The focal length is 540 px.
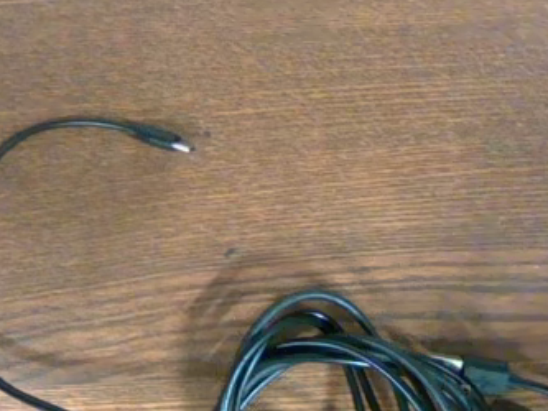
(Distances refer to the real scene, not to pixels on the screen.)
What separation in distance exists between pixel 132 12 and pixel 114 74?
31 millimetres

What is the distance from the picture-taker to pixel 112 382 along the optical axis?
0.205 m

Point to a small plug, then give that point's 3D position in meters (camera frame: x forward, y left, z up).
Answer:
(180, 145), at (0.227, 0.040, 0.025)

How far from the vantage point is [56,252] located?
216 millimetres

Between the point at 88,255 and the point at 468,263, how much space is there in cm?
15.5

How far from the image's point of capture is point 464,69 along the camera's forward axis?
238 mm

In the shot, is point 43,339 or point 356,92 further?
point 356,92

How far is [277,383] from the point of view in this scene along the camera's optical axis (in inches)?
8.15

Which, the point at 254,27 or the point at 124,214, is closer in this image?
the point at 124,214

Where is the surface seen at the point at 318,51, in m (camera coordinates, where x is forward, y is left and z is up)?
(0.239, -0.019, 0.067)

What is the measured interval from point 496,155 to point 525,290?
56 millimetres

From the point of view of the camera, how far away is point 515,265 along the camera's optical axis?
220 millimetres

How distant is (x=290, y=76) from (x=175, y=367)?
0.432 ft

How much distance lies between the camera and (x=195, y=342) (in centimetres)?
21.0

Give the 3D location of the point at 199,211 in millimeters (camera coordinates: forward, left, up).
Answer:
(222, 31, -3)

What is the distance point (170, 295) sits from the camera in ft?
0.701

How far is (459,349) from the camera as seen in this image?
212 millimetres
